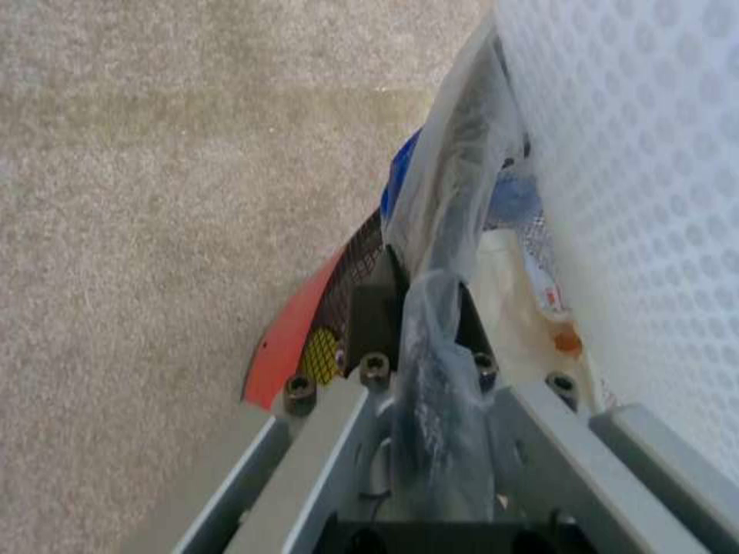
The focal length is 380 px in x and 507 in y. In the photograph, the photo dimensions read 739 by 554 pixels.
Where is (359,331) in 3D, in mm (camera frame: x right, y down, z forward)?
(-2, 12, 110)

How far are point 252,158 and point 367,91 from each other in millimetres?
180

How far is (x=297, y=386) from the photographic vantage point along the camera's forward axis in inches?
3.81

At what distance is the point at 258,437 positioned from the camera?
76 millimetres

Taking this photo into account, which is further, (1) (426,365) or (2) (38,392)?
(2) (38,392)

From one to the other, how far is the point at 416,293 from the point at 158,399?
0.26m

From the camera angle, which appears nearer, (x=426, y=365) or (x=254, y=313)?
(x=426, y=365)

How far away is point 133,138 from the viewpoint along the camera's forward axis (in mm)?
330

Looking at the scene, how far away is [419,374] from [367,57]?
1.552 feet

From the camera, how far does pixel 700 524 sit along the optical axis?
0.202 ft

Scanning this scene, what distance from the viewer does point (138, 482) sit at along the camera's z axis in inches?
10.47

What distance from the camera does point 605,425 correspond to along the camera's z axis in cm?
8.0

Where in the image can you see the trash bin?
[288,347]

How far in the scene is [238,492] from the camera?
0.226 ft

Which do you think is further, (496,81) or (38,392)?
(38,392)

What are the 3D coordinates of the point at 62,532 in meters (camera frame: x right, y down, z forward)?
(-0.196, 0.125, 0.241)

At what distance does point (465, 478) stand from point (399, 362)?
26mm

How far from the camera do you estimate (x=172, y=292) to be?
31.1 cm
